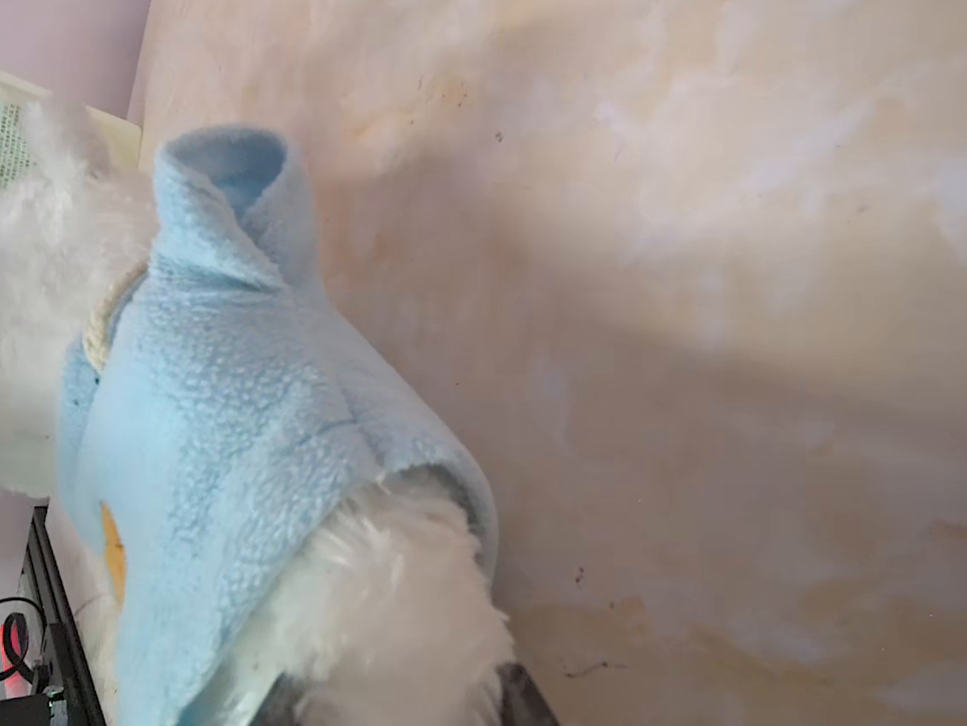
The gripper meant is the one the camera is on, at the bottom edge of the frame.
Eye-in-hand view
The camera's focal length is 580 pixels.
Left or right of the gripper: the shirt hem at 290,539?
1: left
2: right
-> 1: left
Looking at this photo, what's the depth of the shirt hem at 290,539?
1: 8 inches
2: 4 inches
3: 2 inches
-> 2: 4 inches
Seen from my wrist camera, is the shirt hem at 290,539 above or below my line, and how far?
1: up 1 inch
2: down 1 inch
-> 1: up 1 inch
